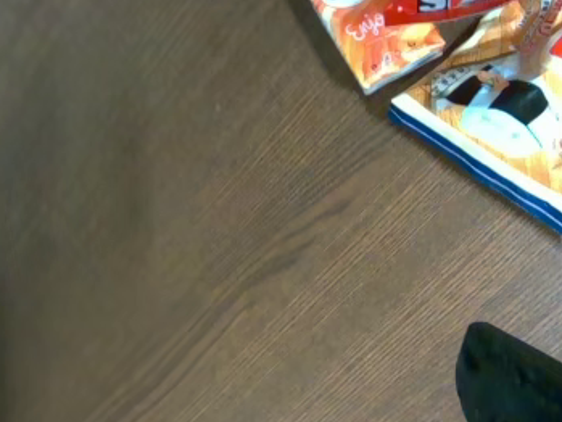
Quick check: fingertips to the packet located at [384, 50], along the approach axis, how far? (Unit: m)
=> 0.237 meters
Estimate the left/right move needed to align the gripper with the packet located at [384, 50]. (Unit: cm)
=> 10.4 centimeters right
